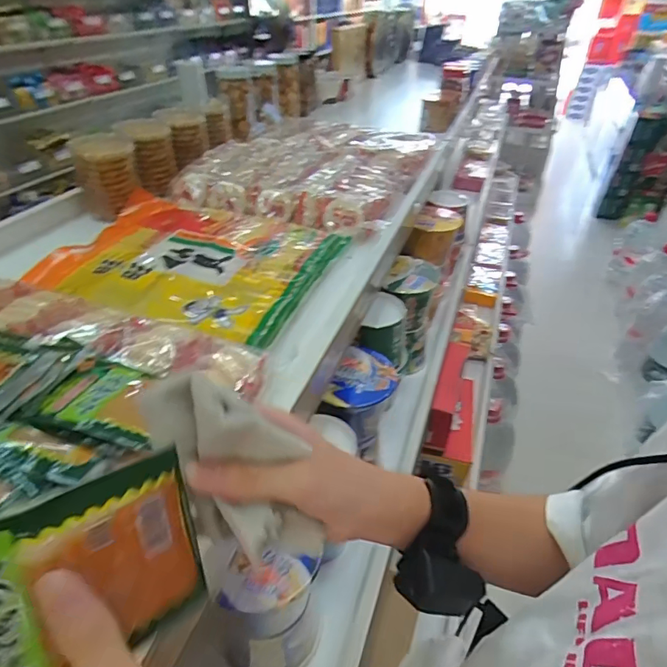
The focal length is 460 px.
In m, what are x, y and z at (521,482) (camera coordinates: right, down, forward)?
(0.656, 0.522, 1.614)

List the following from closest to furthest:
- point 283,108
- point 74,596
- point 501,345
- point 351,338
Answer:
point 74,596 < point 351,338 < point 283,108 < point 501,345

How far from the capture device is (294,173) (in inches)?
37.39

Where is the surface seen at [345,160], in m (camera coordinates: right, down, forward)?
(0.027, -0.379, 1.011)

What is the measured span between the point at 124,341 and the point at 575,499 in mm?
477

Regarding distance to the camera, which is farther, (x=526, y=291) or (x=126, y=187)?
(x=526, y=291)

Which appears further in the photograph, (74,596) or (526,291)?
(526,291)

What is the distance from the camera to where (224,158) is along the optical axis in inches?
39.19

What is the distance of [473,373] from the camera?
1.583m

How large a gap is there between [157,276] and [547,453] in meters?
1.572

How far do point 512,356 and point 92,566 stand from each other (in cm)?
186.3

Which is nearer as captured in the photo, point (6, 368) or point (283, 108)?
point (6, 368)

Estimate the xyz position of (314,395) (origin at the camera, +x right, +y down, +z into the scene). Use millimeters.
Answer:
(-28, 89, 663)

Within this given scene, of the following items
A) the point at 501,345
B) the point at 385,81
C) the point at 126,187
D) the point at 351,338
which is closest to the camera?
the point at 351,338

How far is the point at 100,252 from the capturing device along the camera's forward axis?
75.0 cm

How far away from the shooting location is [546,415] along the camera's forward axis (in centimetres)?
190.8

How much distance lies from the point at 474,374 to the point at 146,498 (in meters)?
1.460

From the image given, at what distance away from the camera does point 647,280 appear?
7.541 feet

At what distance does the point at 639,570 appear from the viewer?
25.3 cm

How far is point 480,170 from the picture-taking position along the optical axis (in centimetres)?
187.9

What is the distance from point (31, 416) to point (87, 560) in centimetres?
23.8

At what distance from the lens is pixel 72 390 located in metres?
0.433

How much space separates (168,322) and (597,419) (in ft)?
6.485
